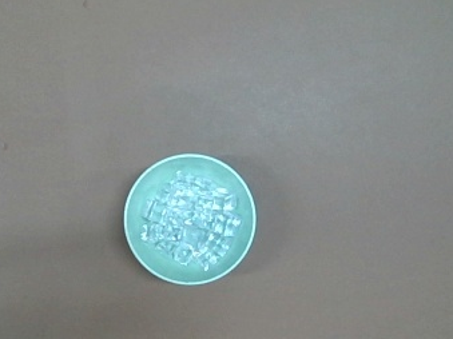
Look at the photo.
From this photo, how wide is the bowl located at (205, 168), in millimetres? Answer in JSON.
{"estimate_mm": 135}
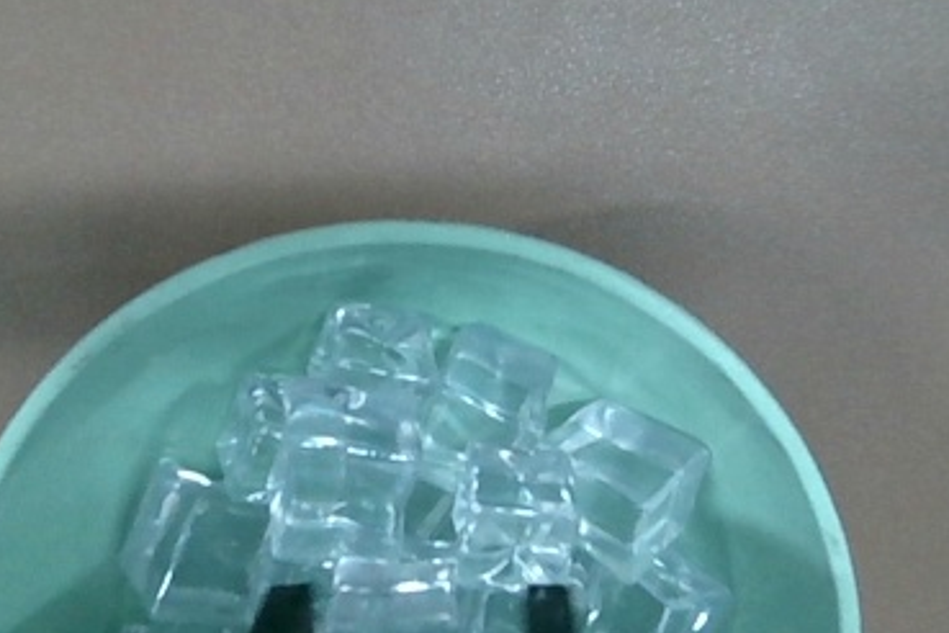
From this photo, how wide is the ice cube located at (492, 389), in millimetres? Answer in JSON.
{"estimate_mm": 20}
